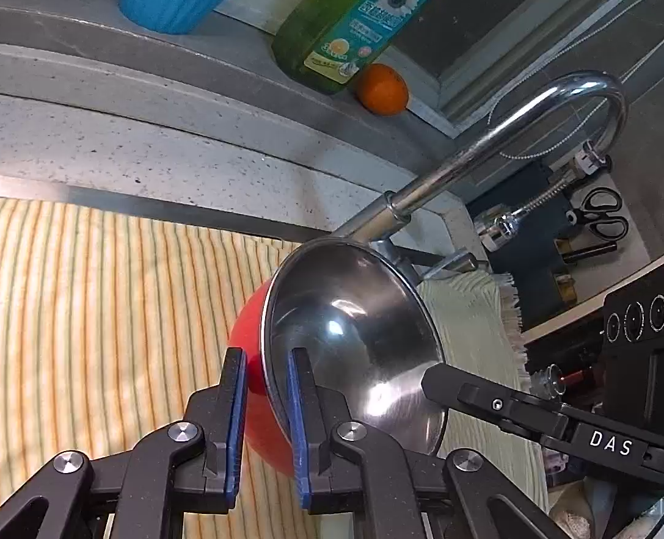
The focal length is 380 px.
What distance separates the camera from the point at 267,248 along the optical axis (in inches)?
11.62

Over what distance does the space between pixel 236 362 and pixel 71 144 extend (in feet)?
0.870

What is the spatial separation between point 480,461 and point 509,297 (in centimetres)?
53.9

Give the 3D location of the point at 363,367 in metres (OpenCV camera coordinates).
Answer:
(0.017, 0.050, 0.188)

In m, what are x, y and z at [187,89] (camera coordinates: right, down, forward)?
(-0.127, -0.166, 0.297)

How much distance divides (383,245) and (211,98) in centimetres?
21.2

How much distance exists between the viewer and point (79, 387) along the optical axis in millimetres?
156

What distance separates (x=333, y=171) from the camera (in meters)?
0.464

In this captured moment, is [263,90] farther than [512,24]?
No

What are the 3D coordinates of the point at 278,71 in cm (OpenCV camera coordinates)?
(-4.9, -20.5, 34.7)

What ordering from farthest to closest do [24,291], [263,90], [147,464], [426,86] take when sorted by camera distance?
[426,86] > [263,90] > [24,291] > [147,464]

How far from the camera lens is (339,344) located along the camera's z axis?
0.186 meters

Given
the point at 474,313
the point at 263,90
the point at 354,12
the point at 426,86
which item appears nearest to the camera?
the point at 354,12

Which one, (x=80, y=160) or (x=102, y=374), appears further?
(x=80, y=160)

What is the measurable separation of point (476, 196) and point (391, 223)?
0.403 m

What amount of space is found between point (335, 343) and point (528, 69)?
62.0 cm

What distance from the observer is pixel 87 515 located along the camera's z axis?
0.050 meters

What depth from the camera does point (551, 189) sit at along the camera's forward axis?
0.383m

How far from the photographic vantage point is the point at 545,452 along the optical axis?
20.09 inches

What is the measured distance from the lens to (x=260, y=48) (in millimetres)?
348

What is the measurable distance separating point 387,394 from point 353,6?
31.9 cm

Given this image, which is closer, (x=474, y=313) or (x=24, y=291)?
(x=24, y=291)

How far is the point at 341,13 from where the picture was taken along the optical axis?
29.2cm
